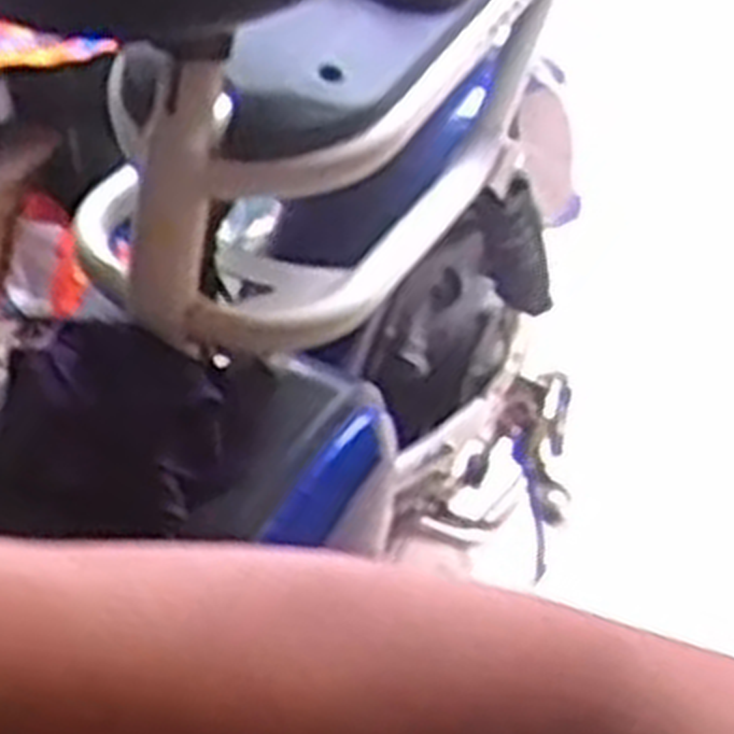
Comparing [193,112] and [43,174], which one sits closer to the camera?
[193,112]

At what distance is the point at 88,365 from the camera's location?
793mm

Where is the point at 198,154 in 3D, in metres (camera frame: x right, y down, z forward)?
(-0.086, -0.108, 0.760)

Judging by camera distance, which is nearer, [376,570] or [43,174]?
[376,570]

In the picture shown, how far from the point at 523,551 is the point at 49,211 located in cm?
62.1

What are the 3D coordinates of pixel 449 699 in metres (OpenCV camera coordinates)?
(0.018, 0.072, 0.310)

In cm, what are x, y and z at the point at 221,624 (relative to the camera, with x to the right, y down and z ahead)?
(-3.1, 5.5, 30.6)

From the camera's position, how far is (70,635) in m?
0.30

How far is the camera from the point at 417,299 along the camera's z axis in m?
1.10

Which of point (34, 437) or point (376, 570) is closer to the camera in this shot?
point (376, 570)

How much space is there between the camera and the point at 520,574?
136.3 centimetres

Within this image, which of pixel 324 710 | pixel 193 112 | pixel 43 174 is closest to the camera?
pixel 324 710

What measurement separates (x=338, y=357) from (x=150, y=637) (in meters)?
0.63

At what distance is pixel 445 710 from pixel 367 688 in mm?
18

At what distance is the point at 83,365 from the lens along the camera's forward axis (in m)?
0.79

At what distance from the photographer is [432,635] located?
317 mm

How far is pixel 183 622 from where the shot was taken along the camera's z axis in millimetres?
304

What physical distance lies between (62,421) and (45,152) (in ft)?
2.60

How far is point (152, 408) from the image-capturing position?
784mm

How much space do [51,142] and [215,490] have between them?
0.81 m

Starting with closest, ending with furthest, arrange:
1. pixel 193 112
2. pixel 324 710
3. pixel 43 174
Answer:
pixel 324 710 < pixel 193 112 < pixel 43 174

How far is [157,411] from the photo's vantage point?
30.85 inches
